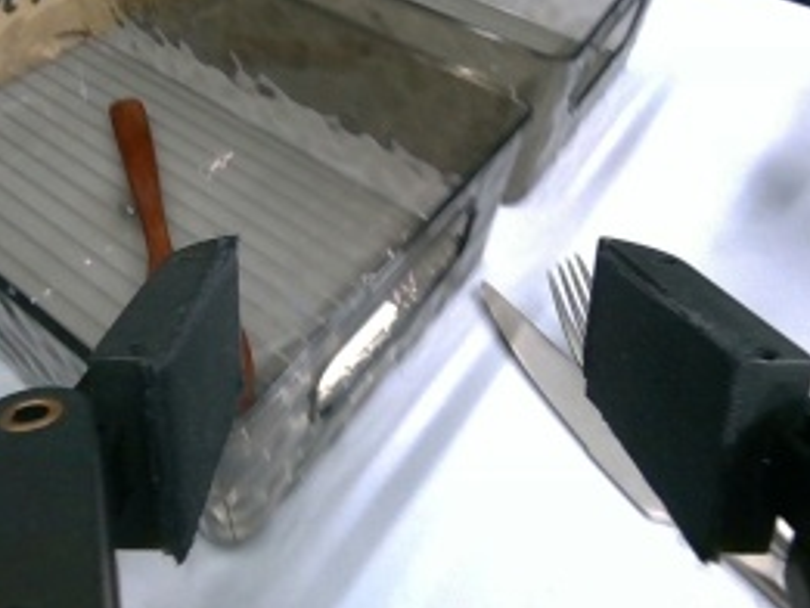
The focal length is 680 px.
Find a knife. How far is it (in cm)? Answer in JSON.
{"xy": [550, 367], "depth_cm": 24.1}
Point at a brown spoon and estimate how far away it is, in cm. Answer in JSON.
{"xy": [131, 125], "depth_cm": 30.5}
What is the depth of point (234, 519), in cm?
18.3
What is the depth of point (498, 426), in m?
0.229
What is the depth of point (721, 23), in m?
0.408
